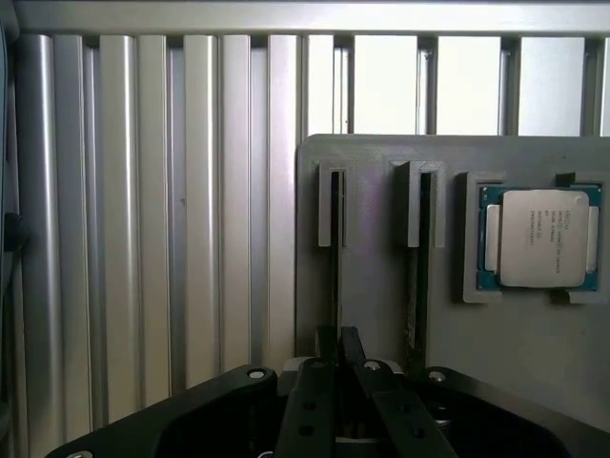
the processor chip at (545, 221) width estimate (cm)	3.8
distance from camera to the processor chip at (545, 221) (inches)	6.2
